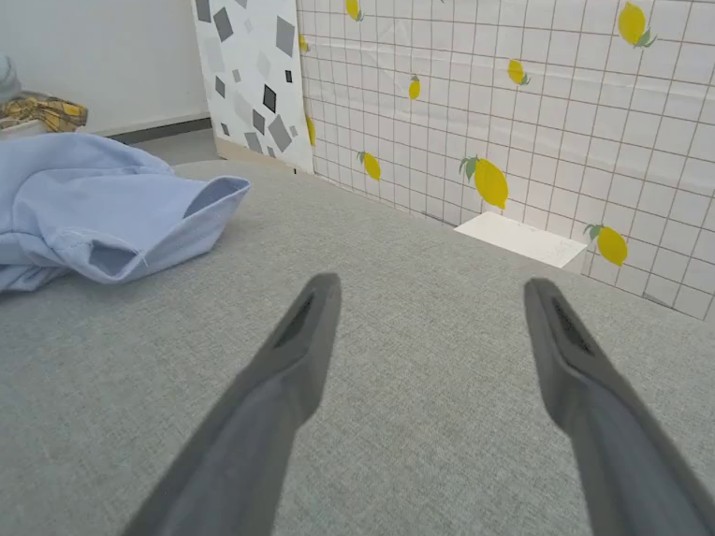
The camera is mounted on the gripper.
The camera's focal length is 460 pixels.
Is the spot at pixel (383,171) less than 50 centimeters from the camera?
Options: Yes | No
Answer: No
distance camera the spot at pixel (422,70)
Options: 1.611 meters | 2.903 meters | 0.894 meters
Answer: 0.894 meters
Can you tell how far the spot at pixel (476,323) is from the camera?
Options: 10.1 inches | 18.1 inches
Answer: 10.1 inches
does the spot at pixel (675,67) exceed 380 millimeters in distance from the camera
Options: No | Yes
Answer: Yes
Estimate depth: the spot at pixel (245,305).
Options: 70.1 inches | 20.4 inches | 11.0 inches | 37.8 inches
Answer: 11.0 inches
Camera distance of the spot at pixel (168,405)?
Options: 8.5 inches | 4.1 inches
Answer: 8.5 inches
